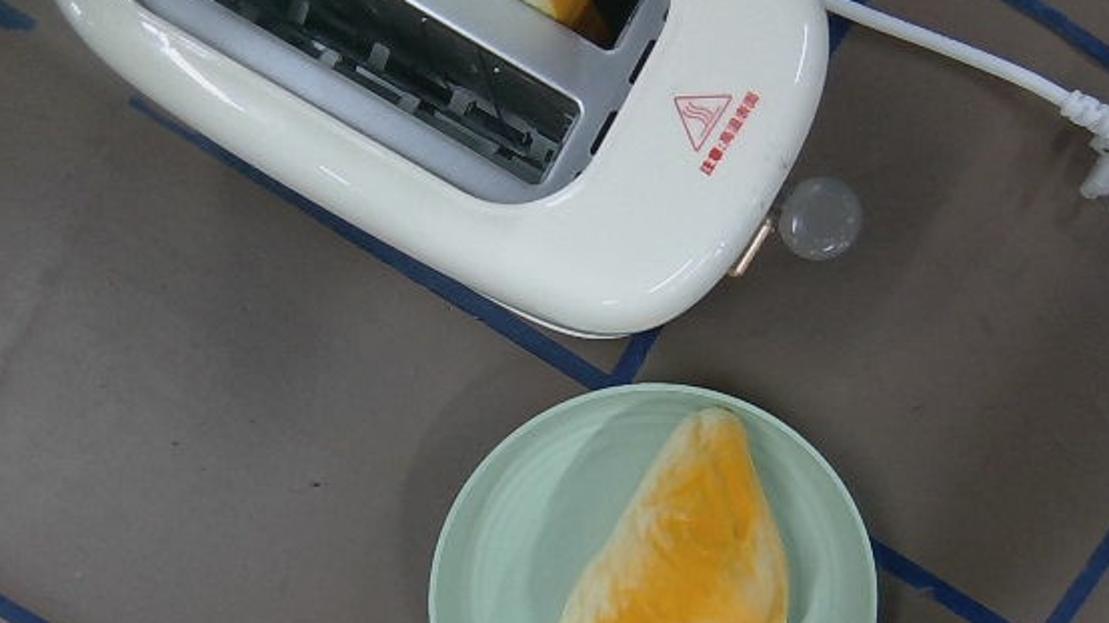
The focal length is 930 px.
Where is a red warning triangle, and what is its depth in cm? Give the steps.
Position in the image: (701, 113)
Endpoints: (702, 95), (702, 145)
Span in pixels = 145 - 95 = 50 px
True span ~ 1.3 cm
Depth = focal length * true span / span in pixels = 930 * 1.3 / 50 = 24.2 cm
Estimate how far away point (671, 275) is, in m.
0.264
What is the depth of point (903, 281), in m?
0.415
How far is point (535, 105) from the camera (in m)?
0.284
